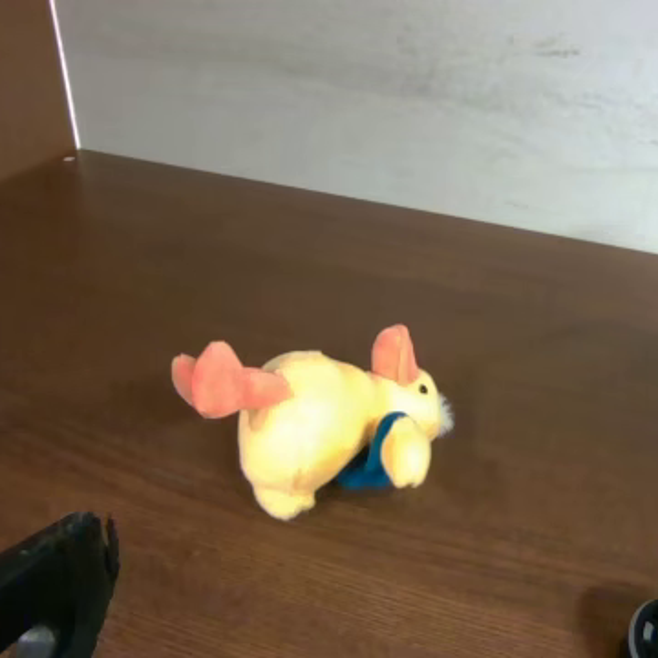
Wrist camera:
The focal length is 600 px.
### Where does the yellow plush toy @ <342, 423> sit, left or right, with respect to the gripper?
left

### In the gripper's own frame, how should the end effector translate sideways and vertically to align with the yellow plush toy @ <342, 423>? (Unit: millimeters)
left by 27; down by 90

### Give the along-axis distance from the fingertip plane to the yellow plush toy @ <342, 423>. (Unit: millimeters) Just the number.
161

